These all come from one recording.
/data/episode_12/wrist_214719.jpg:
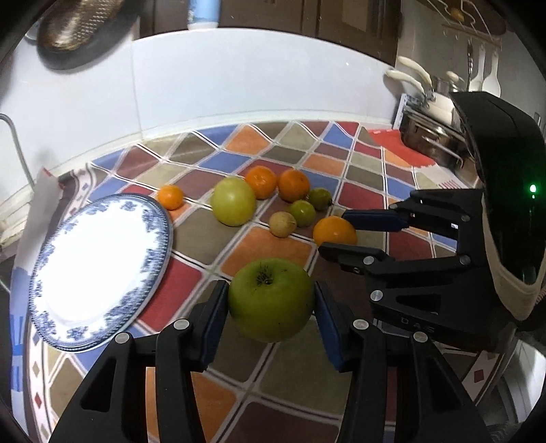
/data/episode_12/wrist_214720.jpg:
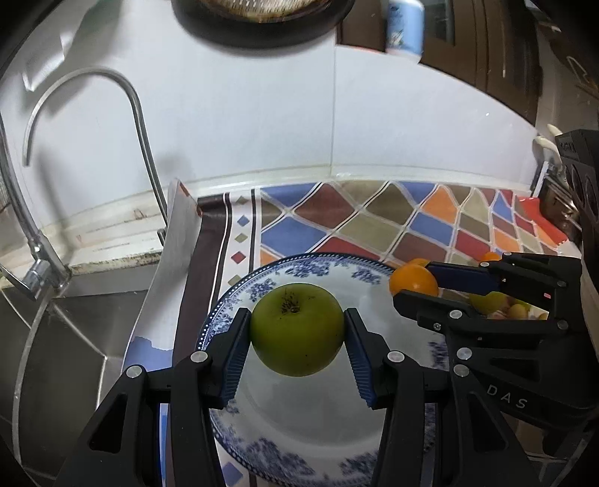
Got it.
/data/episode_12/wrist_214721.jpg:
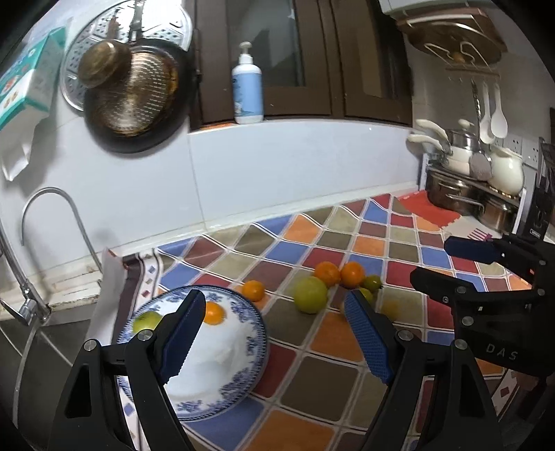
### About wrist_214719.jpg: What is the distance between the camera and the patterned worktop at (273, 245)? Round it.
Roughly 21 centimeters.

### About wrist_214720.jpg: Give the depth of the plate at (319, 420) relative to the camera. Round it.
Roughly 13 centimeters.

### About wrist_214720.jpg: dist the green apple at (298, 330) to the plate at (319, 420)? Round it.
Roughly 9 centimeters.

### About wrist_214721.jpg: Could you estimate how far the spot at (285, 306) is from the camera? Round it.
Roughly 30 centimeters.

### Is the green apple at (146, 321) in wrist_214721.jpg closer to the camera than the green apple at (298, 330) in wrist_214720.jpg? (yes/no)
No.

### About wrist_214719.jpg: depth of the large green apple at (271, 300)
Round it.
Roughly 10 centimeters.

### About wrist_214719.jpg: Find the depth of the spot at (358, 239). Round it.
Roughly 22 centimeters.

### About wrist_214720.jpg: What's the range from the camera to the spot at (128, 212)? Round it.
Roughly 29 centimeters.

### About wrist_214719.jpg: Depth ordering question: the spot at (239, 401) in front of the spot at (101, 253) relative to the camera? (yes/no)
Yes.

